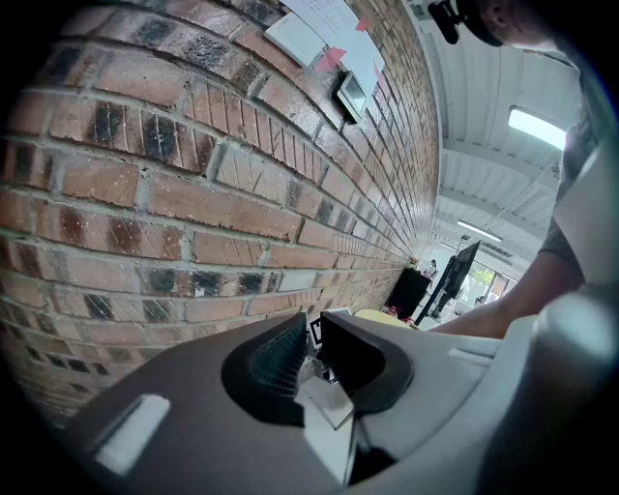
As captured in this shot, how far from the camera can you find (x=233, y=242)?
0.207 metres

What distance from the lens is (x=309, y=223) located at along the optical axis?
297 millimetres

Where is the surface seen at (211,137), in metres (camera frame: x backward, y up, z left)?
(-0.130, 0.129, 0.117)

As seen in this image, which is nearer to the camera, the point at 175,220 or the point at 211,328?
the point at 175,220

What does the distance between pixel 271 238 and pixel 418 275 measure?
2213mm

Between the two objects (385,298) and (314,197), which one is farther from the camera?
(385,298)

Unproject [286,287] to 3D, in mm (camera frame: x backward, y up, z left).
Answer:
(-332, -99, 55)

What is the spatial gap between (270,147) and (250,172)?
0.154 ft

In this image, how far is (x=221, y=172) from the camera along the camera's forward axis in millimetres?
157

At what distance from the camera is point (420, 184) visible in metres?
0.851

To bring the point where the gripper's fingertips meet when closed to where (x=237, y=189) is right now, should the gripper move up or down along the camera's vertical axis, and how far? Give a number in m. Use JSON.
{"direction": "up", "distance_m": 0.129}

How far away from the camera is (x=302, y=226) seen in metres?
0.288

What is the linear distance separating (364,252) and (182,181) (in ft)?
1.892

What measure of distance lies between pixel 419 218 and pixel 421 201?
26.5 cm

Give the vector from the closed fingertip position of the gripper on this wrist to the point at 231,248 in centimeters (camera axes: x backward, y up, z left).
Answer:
(-9.8, 4.8, 12.8)

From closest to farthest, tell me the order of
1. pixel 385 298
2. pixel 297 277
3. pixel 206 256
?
pixel 206 256 → pixel 297 277 → pixel 385 298

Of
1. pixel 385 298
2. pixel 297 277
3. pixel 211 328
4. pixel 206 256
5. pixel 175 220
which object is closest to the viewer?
pixel 175 220

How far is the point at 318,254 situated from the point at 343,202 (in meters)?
0.144

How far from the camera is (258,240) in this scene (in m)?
0.235

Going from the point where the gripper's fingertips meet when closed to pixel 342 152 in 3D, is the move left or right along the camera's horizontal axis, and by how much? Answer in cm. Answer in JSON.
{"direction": "right", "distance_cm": 6.2}

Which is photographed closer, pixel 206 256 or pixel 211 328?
pixel 206 256

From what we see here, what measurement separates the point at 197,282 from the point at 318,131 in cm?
32.1

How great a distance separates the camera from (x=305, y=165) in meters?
0.234

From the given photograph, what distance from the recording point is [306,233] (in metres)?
0.302

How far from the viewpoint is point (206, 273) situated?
0.193 metres

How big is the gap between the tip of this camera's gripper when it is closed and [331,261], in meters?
0.312

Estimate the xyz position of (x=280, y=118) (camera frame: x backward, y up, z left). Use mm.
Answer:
(-170, 185, 44)
